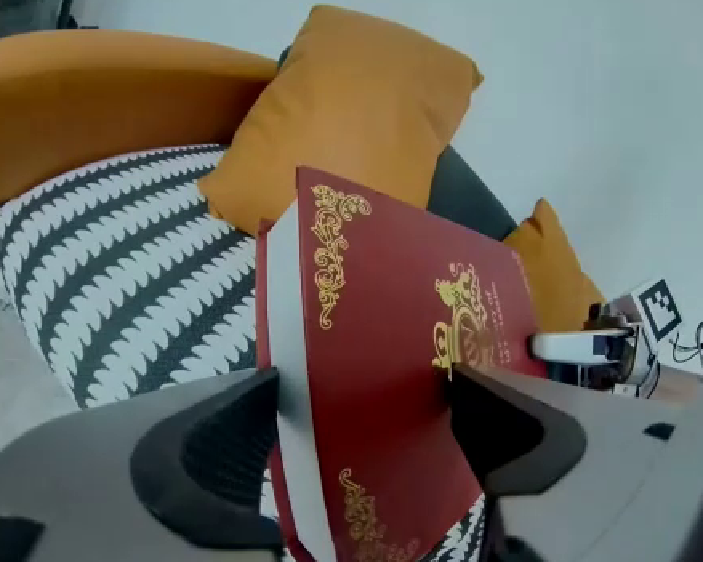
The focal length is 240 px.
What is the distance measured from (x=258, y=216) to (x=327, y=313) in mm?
269

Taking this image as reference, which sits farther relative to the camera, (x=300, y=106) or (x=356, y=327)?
(x=300, y=106)

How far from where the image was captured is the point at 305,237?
9.9cm

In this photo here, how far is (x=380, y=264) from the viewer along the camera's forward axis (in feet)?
0.370

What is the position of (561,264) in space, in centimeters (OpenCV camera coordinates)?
(41.5, -2.0, 38.7)

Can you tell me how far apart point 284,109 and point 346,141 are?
0.355 ft

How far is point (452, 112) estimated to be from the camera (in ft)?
1.132

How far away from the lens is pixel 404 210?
0.412 ft

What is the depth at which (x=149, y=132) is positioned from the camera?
28.5 centimetres

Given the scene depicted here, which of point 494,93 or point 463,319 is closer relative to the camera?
point 463,319

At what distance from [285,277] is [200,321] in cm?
21.7

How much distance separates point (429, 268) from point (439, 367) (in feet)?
0.173

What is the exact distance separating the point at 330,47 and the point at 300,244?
16.10 inches

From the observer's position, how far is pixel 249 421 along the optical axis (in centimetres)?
8.8

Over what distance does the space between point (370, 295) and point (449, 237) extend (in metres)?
0.069

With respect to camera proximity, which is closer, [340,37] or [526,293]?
[526,293]

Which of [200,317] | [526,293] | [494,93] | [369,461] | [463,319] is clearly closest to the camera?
[369,461]

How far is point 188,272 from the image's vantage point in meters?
0.270

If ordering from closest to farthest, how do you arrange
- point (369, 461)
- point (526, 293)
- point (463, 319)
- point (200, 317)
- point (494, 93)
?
1. point (369, 461)
2. point (463, 319)
3. point (526, 293)
4. point (200, 317)
5. point (494, 93)

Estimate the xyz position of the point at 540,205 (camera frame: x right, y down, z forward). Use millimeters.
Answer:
(373, -139, 385)

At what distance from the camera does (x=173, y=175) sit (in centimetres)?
31.4

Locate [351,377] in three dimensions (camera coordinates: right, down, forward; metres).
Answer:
(0.000, 0.040, 0.099)

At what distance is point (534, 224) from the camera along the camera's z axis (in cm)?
39.0
